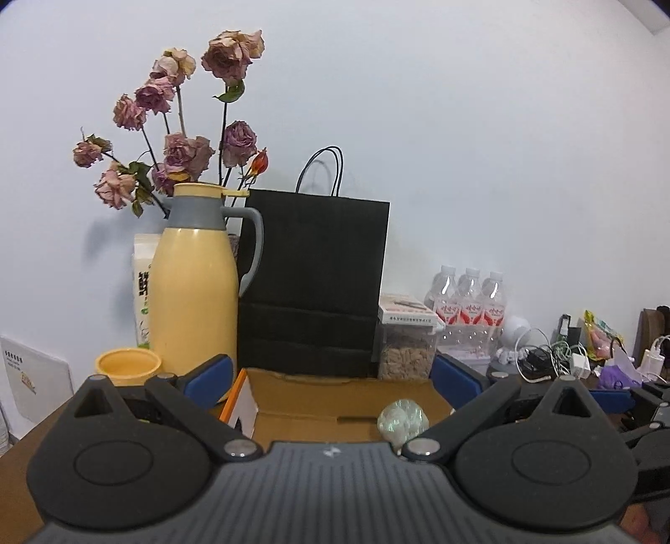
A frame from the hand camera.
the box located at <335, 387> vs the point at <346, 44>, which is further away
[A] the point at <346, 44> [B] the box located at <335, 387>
[A] the point at <346, 44>

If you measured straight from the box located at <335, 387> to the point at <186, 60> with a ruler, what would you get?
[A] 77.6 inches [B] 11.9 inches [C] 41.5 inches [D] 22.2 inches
[D] 22.2 inches

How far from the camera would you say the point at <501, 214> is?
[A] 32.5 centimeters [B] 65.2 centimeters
[B] 65.2 centimeters

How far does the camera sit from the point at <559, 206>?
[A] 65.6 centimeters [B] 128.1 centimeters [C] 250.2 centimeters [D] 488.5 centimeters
[A] 65.6 centimeters

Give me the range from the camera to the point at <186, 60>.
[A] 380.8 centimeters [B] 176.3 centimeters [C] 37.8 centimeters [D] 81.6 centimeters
[C] 37.8 centimeters

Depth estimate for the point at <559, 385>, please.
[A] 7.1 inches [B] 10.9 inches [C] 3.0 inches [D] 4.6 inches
[C] 3.0 inches

